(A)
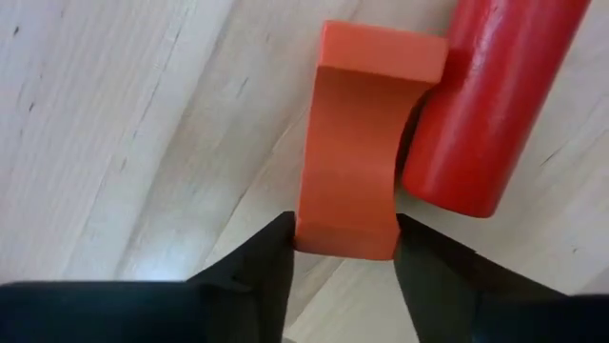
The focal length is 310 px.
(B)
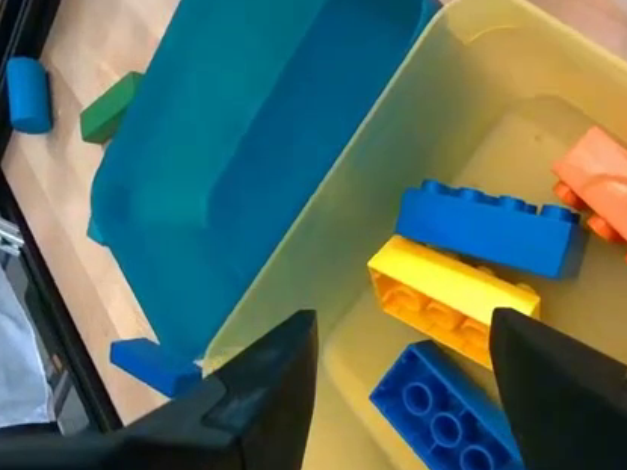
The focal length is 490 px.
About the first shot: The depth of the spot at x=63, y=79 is 0.103 m.
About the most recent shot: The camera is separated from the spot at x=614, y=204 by 0.141 m.
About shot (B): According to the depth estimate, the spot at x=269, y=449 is 0.067 m from the camera.
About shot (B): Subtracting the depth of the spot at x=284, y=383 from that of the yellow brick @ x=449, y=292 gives 0.100 m.
